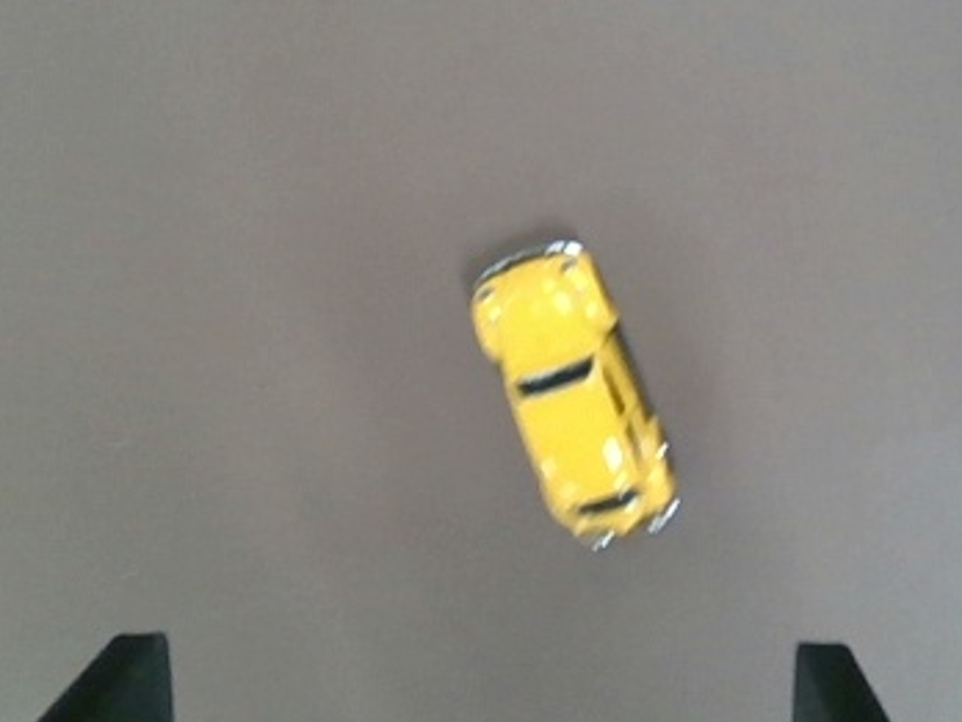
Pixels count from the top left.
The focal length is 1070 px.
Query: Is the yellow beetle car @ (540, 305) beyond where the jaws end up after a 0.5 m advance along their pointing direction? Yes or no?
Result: no
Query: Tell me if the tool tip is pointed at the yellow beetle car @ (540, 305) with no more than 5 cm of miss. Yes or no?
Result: yes
